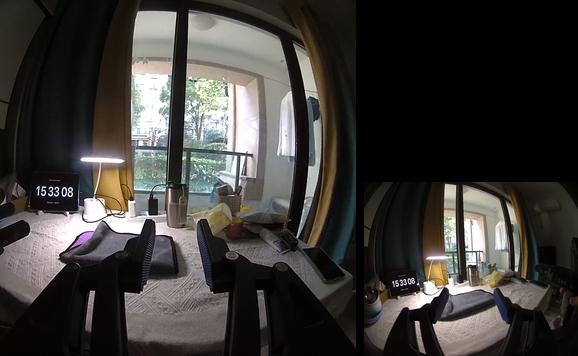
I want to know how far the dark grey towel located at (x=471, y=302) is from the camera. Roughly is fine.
The camera is 38 cm from the dark grey towel located at (x=471, y=302).

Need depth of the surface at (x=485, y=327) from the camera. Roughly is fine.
Approximately 22 cm.

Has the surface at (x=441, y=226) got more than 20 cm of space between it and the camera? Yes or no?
yes

